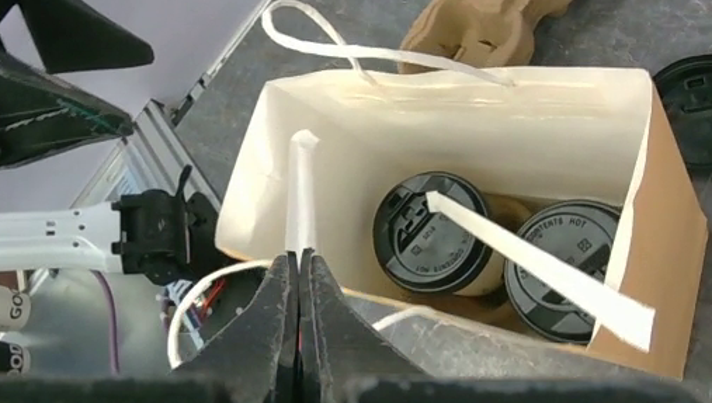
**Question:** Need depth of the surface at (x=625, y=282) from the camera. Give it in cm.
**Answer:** Approximately 24.6 centimeters.

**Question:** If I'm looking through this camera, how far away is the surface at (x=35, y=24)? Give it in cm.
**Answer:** The surface at (x=35, y=24) sits about 38.6 centimeters away.

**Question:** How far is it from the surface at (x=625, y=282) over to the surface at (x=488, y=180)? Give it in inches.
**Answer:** ~8.1 inches

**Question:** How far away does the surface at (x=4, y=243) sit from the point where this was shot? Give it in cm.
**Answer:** Roughly 55.6 centimeters from the viewpoint.

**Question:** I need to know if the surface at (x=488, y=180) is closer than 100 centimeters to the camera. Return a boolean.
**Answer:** true

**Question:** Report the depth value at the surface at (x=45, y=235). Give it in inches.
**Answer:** Somewhere near 22.6 inches.

